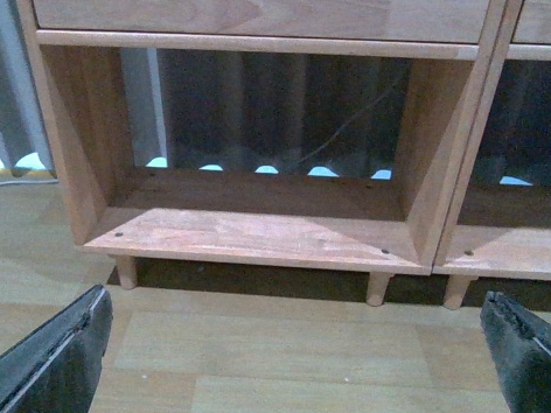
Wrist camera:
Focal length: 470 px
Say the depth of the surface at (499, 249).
About 81.4 cm.
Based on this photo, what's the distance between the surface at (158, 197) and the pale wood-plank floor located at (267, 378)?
About 41.4 cm.
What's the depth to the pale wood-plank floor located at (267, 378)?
About 73.2 cm.
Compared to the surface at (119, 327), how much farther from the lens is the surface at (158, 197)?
About 12.7 cm.
